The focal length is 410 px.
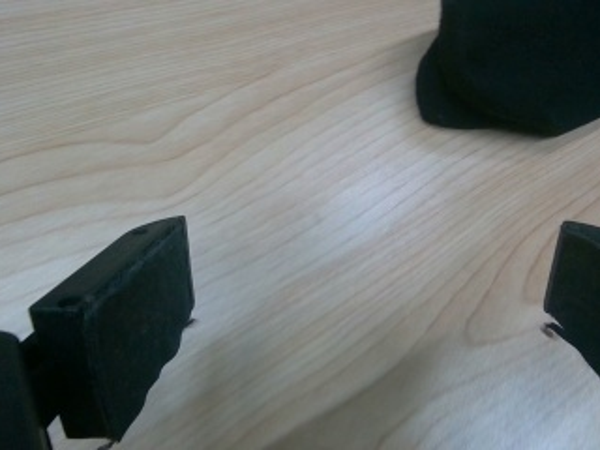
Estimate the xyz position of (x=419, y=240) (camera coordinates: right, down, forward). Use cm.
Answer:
(4.2, 0.6, 14.1)

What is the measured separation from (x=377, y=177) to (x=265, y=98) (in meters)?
0.058

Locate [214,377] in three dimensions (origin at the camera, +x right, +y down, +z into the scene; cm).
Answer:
(-2.3, 4.2, 11.4)

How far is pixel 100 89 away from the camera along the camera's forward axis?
0.164 m

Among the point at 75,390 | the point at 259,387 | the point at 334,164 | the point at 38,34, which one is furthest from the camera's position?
the point at 38,34

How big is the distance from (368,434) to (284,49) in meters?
0.159

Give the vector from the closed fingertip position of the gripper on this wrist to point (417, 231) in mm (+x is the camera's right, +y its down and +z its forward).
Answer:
(23, -5, 30)

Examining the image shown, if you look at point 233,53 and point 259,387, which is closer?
point 259,387

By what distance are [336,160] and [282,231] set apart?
0.038m

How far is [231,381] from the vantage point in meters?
0.114

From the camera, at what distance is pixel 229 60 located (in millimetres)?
179

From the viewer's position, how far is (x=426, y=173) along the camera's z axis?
157 millimetres

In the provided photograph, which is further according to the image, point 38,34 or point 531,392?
point 38,34

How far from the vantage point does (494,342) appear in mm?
124

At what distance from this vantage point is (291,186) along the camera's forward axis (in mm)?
148

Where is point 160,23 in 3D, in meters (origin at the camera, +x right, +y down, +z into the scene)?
(-0.062, -0.090, 0.187)

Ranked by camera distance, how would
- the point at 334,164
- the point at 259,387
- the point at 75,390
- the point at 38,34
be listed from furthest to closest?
the point at 38,34 → the point at 334,164 → the point at 259,387 → the point at 75,390

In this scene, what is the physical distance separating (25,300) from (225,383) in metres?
0.062

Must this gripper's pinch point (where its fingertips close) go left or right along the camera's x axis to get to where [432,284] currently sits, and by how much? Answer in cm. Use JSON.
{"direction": "right", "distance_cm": 2.6}

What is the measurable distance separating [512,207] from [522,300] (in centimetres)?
3.9

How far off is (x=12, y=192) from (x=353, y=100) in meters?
0.128

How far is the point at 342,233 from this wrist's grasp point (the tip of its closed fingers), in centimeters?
2.8

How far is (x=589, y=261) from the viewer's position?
78 millimetres

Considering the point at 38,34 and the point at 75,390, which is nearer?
the point at 75,390

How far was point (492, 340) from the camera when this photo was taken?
0.124 metres

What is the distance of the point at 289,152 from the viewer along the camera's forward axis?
15.6cm

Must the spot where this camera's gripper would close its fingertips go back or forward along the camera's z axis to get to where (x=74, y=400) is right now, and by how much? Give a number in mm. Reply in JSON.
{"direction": "back", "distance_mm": 47}
